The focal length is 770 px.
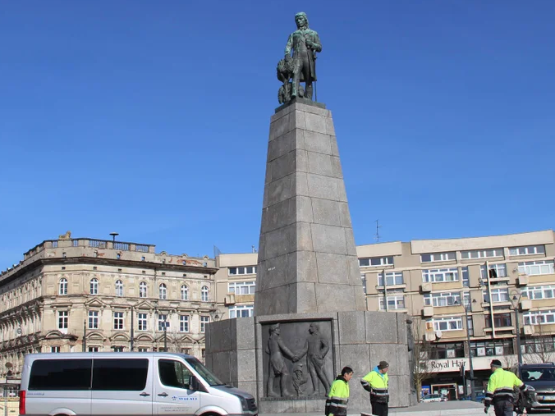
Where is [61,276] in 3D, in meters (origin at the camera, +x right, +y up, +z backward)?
(-18.68, -5.96, -66.89)

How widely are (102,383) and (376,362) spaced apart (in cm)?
576

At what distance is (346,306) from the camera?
59.2 feet

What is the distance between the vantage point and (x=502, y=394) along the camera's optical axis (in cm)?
1201

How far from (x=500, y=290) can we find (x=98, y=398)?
2135 inches

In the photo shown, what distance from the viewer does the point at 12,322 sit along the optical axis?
73896mm

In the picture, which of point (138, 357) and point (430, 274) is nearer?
point (138, 357)

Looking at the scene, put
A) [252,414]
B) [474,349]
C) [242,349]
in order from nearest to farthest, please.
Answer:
1. [252,414]
2. [242,349]
3. [474,349]

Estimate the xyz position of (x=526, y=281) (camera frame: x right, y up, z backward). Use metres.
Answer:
(20.33, -6.03, -63.07)

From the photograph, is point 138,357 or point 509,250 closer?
point 138,357

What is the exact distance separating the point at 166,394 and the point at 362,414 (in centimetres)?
412

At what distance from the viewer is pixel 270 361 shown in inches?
661

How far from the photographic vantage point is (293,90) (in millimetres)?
19769

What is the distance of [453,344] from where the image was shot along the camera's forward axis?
209 ft

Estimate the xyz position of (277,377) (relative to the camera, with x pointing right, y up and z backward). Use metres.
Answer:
(-0.01, -3.64, -16.67)

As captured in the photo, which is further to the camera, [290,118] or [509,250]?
[509,250]

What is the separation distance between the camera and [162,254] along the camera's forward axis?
7253 centimetres

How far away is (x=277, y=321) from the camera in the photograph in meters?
16.8

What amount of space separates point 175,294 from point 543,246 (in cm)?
3285

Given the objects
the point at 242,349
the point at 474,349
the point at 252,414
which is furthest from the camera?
the point at 474,349

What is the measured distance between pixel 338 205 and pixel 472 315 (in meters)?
47.7

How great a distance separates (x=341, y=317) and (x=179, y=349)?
55.7 m

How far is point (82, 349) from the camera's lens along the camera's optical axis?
216 ft
